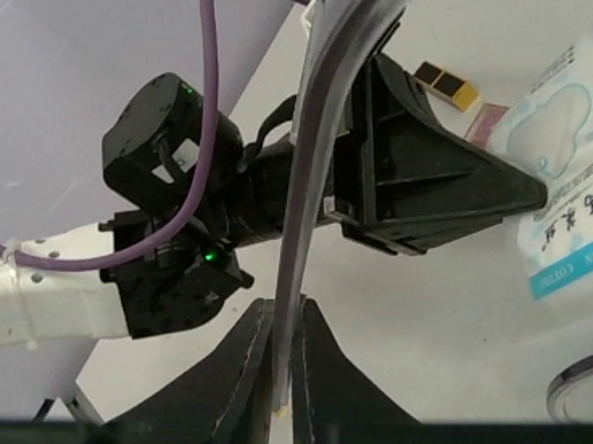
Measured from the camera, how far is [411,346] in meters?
0.528

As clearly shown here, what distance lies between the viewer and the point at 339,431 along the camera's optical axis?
0.111 ft

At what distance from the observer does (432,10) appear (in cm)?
72.6

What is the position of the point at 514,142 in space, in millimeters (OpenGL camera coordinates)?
(108, 39, -311)

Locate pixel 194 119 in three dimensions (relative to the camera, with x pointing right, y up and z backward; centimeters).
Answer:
(-5.5, 5.5, -34.4)

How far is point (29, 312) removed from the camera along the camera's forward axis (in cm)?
39.3

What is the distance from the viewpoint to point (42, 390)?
89.8cm

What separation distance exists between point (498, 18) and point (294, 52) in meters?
0.333

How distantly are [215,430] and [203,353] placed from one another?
0.667 m

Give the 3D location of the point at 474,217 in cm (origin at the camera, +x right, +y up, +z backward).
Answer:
(8.5, 0.2, -29.8)

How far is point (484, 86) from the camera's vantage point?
24.10 inches

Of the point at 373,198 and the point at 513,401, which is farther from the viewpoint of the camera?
the point at 513,401

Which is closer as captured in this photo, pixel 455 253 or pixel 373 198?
pixel 373 198

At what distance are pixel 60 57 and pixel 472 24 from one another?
513mm

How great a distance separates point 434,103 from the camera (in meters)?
0.649

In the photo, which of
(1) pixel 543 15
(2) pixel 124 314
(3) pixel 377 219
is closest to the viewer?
(3) pixel 377 219

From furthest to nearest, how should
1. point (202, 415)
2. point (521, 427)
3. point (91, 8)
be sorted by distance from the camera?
point (91, 8) > point (202, 415) > point (521, 427)

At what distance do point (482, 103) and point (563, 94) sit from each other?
326mm

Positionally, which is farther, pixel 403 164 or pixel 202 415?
pixel 403 164

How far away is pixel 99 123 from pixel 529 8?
0.559 metres

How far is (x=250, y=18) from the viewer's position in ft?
3.167

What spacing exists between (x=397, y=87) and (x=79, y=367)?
0.749m

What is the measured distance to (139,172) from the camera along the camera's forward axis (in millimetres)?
348
